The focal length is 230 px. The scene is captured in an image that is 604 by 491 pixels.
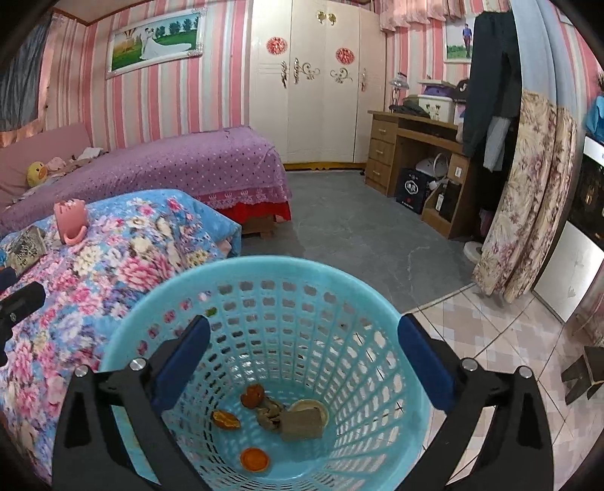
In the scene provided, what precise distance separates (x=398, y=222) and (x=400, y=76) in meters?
1.38

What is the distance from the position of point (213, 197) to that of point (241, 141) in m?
0.36

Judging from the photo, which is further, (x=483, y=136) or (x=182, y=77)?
(x=182, y=77)

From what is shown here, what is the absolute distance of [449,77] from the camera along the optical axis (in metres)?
1.36

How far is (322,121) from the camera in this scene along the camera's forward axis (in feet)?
7.33

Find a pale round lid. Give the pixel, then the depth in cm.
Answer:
(308, 406), 29.3 cm

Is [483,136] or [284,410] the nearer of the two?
[284,410]

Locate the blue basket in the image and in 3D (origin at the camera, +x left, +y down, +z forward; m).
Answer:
[287, 272], at (0.016, 0.025, 0.241)

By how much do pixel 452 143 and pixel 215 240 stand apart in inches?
55.89

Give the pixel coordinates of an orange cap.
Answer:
(255, 459)

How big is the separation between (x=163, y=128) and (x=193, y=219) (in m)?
2.74

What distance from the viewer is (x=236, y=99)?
7.663 ft

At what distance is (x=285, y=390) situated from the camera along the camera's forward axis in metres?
0.32

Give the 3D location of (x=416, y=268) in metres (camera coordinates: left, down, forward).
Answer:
(-0.562, 0.100, 1.055)

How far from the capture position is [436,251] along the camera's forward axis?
3.912 ft

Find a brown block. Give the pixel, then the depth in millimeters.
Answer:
(302, 425), 253 millimeters

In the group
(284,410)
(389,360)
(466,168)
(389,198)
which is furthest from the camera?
(389,198)

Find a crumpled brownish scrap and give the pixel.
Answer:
(270, 414)

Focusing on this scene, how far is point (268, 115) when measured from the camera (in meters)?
2.04

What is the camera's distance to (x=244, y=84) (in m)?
2.25

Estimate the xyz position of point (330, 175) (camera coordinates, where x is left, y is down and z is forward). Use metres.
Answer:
(-0.294, -0.773, 2.374)

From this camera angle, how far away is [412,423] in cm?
10.4
